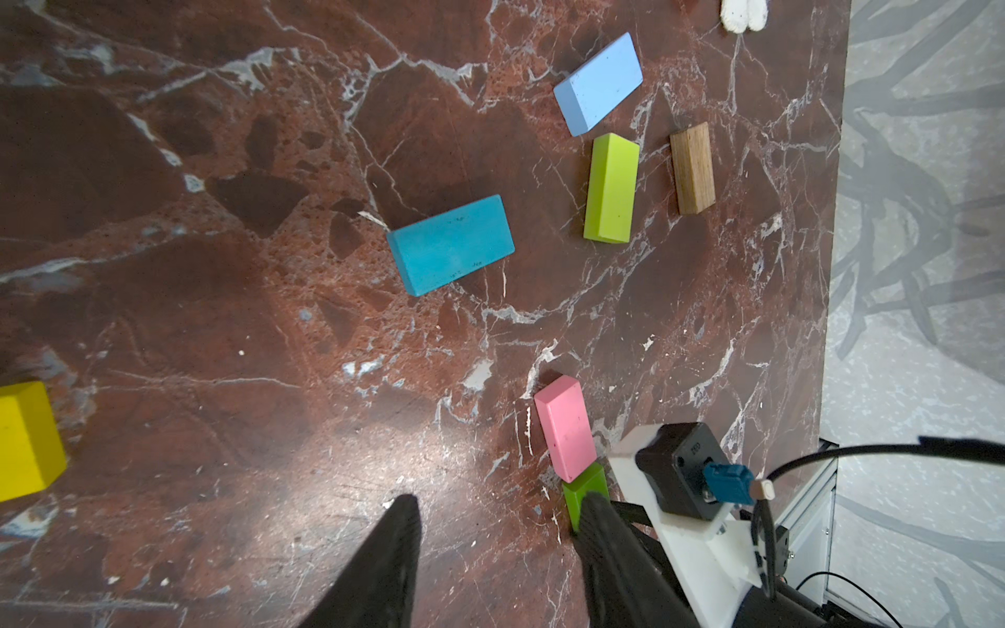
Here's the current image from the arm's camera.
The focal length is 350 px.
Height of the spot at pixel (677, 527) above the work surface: 92 mm
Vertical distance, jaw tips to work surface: 102 mm
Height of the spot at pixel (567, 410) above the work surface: 15 mm
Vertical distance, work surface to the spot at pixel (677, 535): 91 mm
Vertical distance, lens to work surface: 175 mm
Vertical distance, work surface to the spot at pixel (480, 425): 0 mm
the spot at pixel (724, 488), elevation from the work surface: 107 mm
